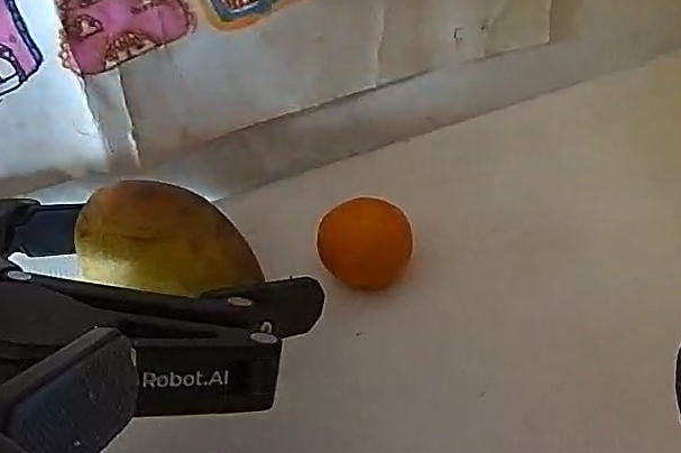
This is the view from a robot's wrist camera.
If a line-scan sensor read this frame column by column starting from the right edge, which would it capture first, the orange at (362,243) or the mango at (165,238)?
The orange
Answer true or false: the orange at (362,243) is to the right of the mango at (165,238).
True
